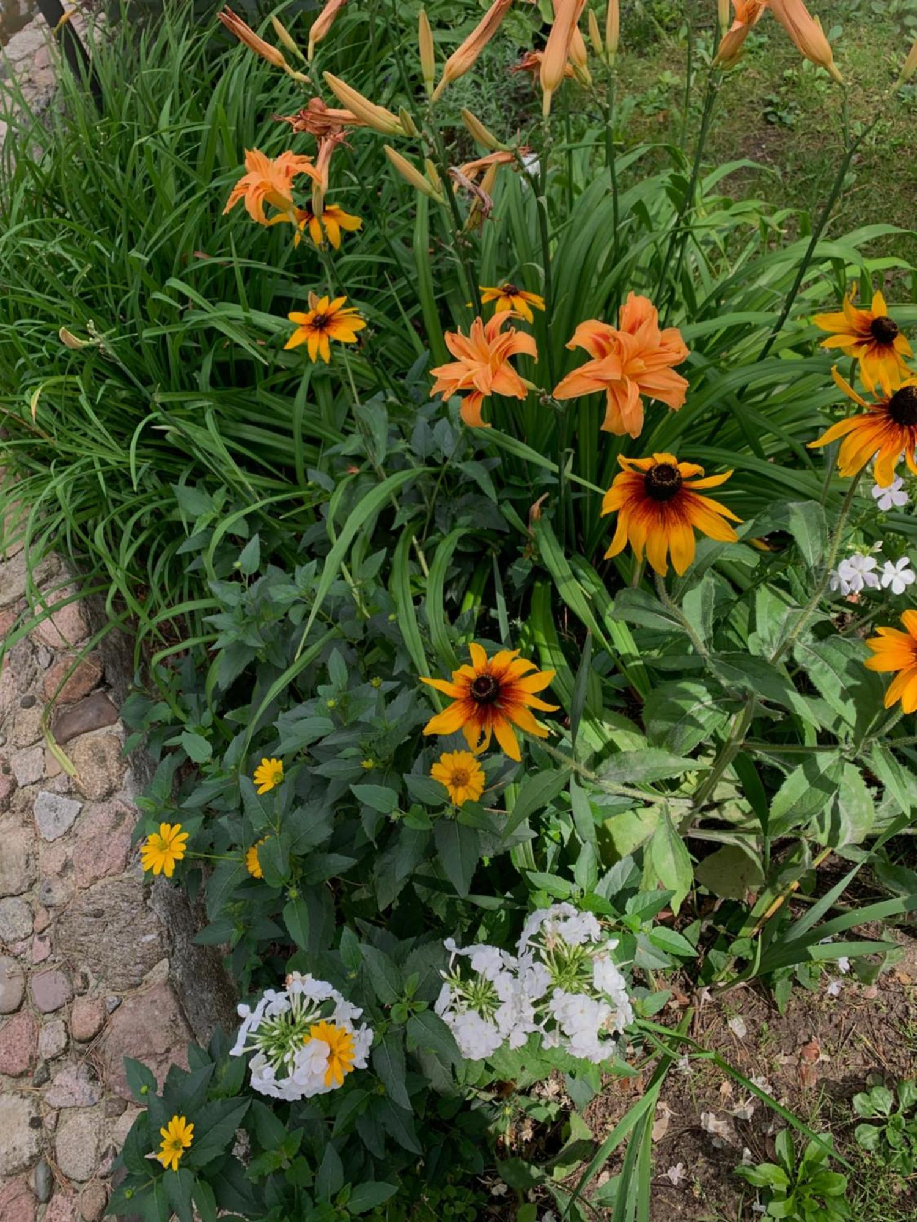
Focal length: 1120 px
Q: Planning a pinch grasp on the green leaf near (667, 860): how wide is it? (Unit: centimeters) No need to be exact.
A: 4 centimeters
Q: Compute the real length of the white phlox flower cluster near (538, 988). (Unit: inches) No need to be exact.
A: 5 inches
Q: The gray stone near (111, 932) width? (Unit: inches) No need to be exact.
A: 4 inches
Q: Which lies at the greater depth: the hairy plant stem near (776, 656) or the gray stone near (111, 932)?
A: the gray stone
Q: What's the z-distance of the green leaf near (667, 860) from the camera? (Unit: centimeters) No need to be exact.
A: 90 centimeters
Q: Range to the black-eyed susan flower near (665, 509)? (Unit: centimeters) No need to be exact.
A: 73 centimeters
